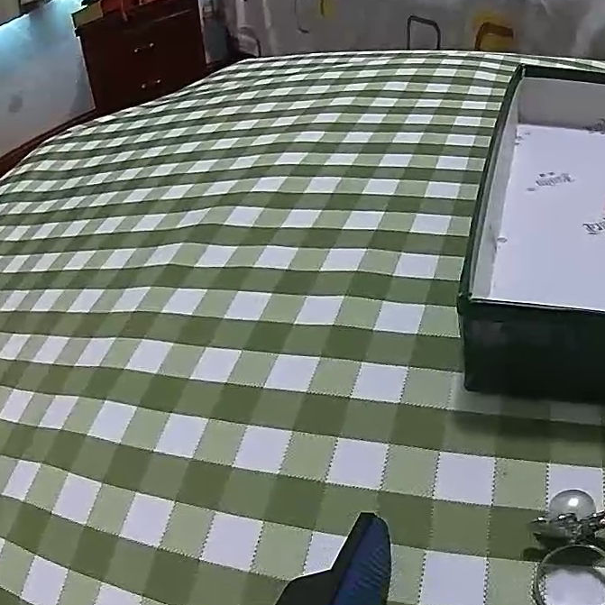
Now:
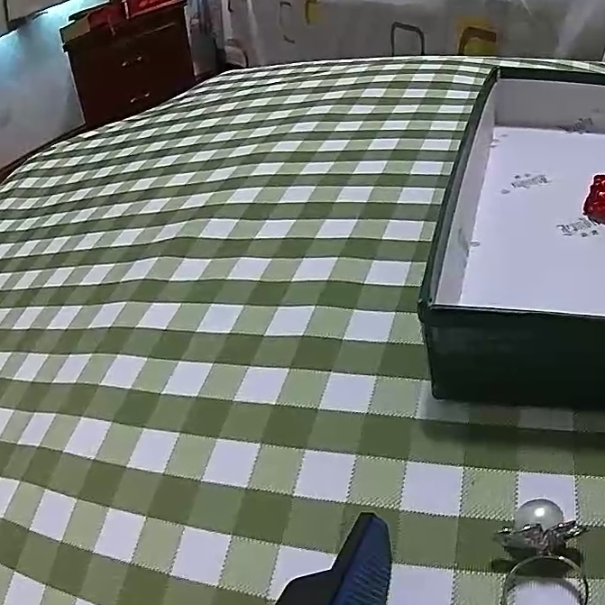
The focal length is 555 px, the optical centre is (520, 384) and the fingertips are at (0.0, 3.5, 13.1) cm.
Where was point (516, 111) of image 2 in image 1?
[539, 109]
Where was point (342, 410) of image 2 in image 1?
[374, 400]
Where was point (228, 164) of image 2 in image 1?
[251, 152]
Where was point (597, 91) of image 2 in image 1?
out of view
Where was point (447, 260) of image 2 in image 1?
[481, 255]
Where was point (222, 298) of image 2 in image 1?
[249, 286]
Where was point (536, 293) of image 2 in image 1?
[563, 290]
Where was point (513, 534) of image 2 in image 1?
[547, 523]
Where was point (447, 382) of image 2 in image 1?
[480, 375]
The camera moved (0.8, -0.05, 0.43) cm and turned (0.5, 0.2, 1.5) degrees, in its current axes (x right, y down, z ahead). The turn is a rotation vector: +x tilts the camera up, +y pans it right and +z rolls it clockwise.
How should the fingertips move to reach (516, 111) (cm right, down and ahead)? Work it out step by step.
In image 1: (539, 109)
Lens distortion: too large to triangulate
Estimated depth ≈ 28.2 cm
Right of the camera ≈ -0.2 cm
Down from the camera ≈ -15.2 cm
Offset = (right, down, depth) - fingertips = (-0.2, -15.2, 28.2) - (0.0, 3.5, 13.1) = (-0.2, -18.7, 15.1) cm
Would the fingertips close on that exact spot? no
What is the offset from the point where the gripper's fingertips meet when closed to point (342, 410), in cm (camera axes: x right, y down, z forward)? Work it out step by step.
In image 1: (374, 400)
Lens distortion: too large to triangulate
Estimated depth ≈ 15.1 cm
Right of the camera ≈ -5.0 cm
Down from the camera ≈ 0.7 cm
Offset = (right, down, depth) - fingertips = (-5.0, 0.7, 15.1) - (0.0, 3.5, 13.1) = (-5.0, -2.8, 2.0) cm
Would the fingertips close on that exact spot? no
